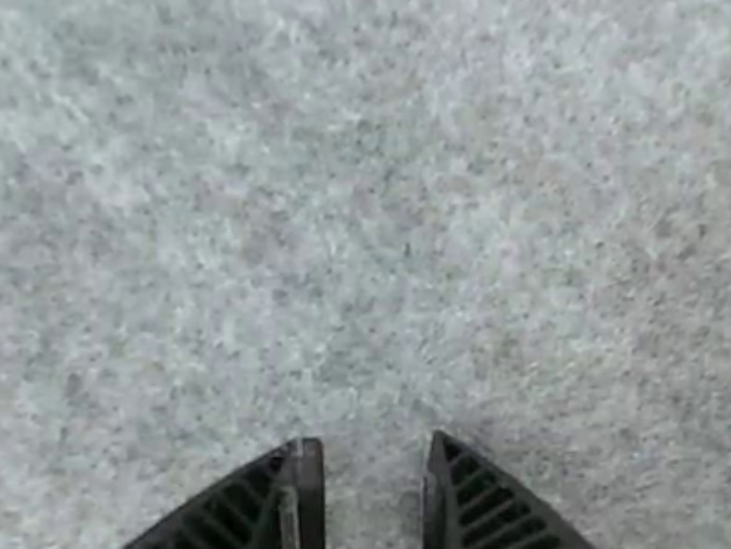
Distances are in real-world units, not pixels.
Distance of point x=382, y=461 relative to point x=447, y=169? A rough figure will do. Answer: 5 centimetres
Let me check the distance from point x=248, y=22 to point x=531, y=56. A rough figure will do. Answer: 4 centimetres
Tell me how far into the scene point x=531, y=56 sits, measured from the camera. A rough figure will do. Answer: 13 centimetres
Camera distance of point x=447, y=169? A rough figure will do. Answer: 13 centimetres
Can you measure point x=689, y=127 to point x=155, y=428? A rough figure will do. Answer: 9 centimetres
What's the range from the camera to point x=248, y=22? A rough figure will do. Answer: 12 centimetres
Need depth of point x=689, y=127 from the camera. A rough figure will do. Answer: 13 centimetres
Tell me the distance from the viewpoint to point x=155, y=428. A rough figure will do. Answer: 13 centimetres
